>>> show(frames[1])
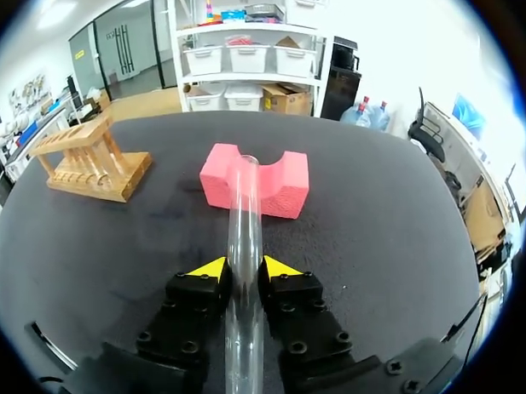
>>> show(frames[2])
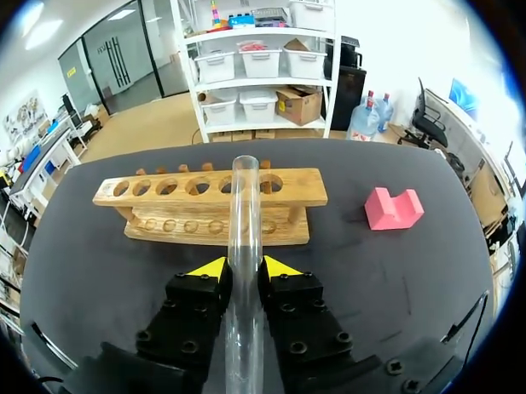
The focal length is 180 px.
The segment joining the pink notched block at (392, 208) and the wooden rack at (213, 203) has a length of 204 millimeters.
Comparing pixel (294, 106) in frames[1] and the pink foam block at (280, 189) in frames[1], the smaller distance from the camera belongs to the pink foam block at (280, 189) in frames[1].
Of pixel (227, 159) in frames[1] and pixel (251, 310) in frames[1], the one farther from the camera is pixel (227, 159) in frames[1].
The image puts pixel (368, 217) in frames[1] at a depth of 162 millimeters.
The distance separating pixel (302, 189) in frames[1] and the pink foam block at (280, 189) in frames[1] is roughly 16 millimeters.
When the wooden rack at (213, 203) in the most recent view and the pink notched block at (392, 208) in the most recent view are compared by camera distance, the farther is the pink notched block.
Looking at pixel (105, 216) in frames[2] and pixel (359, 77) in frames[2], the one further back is pixel (359, 77) in frames[2].
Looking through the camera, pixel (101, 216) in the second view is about 216 millimeters away.
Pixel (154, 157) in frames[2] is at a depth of 303 millimeters.
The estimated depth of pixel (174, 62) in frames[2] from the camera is 2169 millimeters.
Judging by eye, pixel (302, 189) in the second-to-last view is 129 millimeters from the camera.
